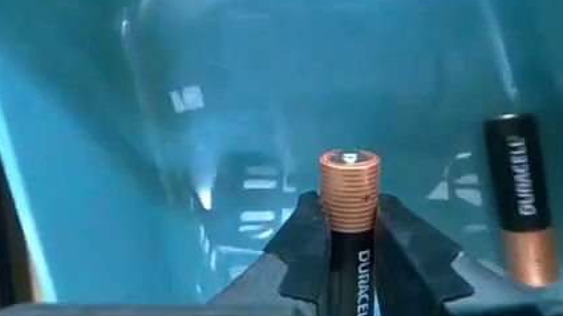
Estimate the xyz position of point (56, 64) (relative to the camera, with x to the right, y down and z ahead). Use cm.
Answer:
(-5.8, -2.5, 11.6)

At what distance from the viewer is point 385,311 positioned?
88 mm

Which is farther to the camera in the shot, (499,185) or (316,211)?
(499,185)

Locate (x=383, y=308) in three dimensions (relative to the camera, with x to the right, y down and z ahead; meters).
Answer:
(0.022, 0.032, 0.091)

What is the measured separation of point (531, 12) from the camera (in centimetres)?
11.2

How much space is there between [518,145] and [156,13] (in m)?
0.117

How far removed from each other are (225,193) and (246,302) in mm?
83

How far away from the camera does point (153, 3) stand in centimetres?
13.7

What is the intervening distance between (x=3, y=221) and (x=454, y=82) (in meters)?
0.156

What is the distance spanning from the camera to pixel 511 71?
0.121 m

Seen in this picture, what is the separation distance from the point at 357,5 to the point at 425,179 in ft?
0.187

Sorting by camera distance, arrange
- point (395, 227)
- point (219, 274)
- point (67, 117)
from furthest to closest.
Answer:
point (219, 274)
point (67, 117)
point (395, 227)

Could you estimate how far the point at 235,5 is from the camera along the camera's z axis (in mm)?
131

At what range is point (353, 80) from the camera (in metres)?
0.130

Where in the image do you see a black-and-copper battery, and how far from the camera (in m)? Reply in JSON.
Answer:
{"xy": [349, 231], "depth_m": 0.094}

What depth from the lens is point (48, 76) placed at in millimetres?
113

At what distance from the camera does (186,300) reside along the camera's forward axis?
0.139 m

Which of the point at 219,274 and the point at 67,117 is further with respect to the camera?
the point at 219,274
